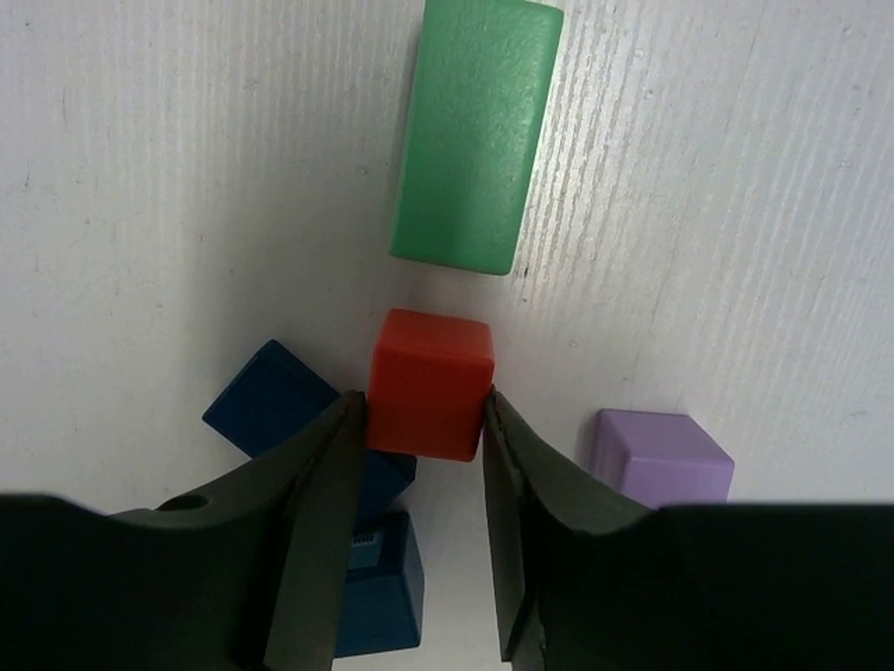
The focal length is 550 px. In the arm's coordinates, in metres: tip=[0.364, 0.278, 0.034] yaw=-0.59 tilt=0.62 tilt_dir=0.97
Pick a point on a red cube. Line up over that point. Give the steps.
Red cube: pixel (432, 366)
Spot straight below the gripper: (424, 404)
Offset right in the image ~ 0.003 m
Offset up in the image ~ 0.014 m
Image right, in the arm's axes = (cos(yaw), sin(yaw)) = (cos(-0.59), sin(-0.59)) = (0.831, -0.556)
Image up, in the arm's axes = (-sin(yaw), cos(yaw)) = (0.556, 0.831)
Move = offset right * image right + offset up * image up = 0.003 * (0.831, -0.556) + 0.014 * (0.556, 0.831) = (0.010, 0.010) m
Target = tip + move = (0.364, 0.278) + (0.010, 0.010) = (0.374, 0.288) m
Length of the move = sqrt(0.010**2 + 0.010**2) = 0.014 m
Already lined up (within 0.02 m)? 0.014 < 0.02, so yes
